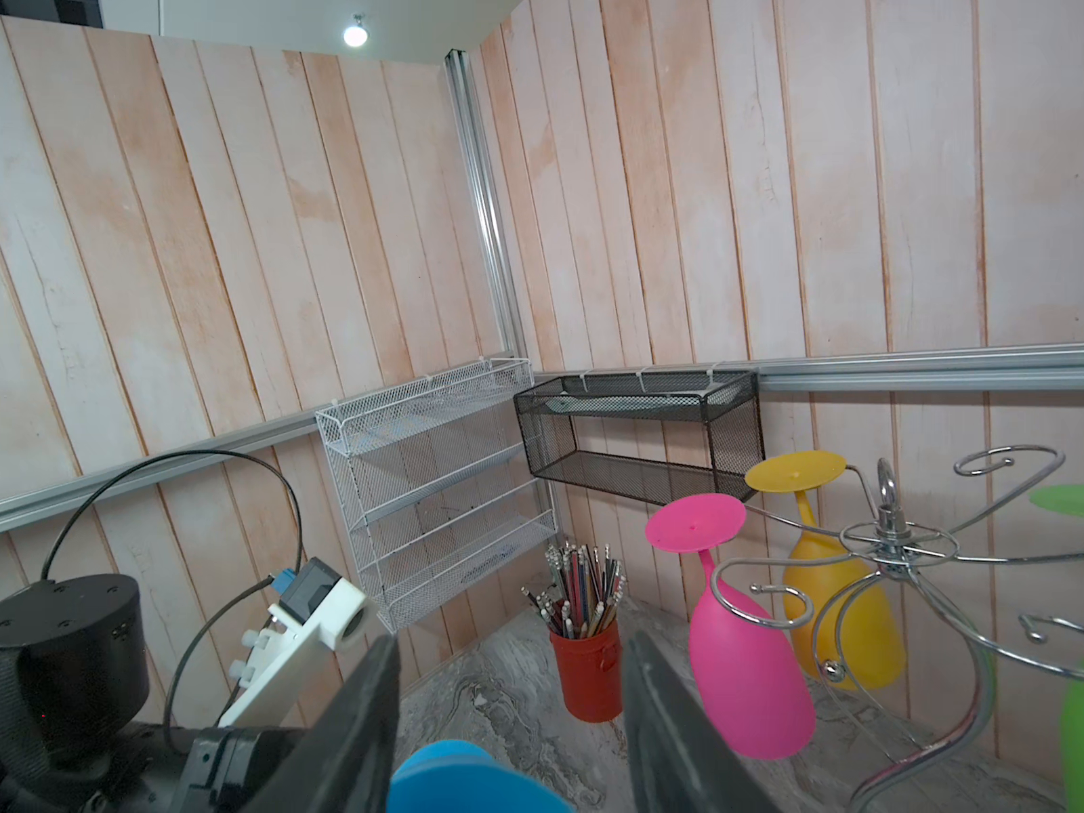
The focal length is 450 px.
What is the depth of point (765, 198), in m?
0.52
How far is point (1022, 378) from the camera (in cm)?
36.4
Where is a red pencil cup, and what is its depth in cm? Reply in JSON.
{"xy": [588, 658], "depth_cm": 56.9}
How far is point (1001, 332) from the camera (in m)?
0.40
